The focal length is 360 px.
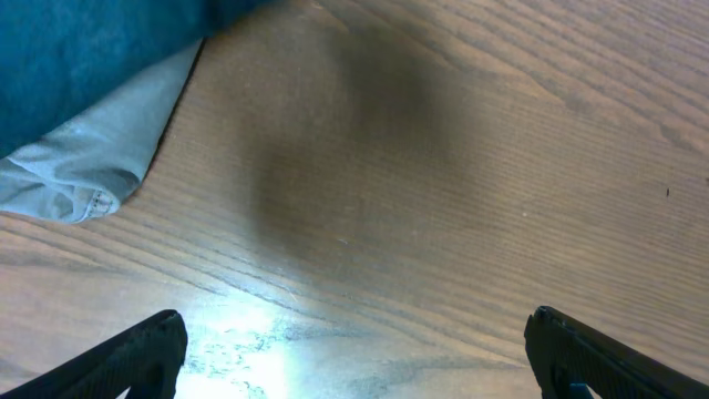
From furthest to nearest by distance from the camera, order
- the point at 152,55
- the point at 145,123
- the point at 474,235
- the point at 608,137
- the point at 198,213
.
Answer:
the point at 608,137 → the point at 474,235 → the point at 198,213 → the point at 145,123 → the point at 152,55

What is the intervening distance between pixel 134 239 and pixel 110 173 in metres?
0.043

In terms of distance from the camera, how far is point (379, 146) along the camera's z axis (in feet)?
0.756

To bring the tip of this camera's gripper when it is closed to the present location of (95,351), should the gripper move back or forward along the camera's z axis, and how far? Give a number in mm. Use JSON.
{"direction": "back", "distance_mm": 28}

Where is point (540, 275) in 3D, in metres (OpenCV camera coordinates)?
(0.123, 0.051, 0.241)

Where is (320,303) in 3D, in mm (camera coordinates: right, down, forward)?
(-22, 62, 218)

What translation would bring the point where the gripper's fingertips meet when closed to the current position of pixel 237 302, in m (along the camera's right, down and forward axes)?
(-0.069, 0.026, 0.115)

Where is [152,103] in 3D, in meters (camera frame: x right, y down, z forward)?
(-0.107, -0.051, 0.187)

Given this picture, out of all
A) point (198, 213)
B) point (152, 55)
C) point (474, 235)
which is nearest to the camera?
point (152, 55)

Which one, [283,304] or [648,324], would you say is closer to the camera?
[283,304]

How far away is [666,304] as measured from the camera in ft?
0.834

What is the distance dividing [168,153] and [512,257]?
22.6 cm

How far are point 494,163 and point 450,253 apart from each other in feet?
0.223

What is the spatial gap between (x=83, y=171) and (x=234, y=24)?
0.121 meters

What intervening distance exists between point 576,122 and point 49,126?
0.309 metres

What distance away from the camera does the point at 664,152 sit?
0.263 m

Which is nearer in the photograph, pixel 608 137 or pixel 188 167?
pixel 188 167

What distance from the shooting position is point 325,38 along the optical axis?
0.755ft

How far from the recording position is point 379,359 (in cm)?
22.1

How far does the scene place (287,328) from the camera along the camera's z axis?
0.701 ft

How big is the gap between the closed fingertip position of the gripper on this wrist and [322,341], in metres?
0.133

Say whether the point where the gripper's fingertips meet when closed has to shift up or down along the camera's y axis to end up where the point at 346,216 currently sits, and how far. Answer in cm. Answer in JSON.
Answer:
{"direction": "up", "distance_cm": 2.4}

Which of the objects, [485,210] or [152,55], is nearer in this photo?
[152,55]

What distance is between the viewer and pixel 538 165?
0.247m

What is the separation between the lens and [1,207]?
188mm

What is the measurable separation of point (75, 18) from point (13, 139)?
6.2 cm

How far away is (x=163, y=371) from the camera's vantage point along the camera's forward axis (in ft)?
0.276
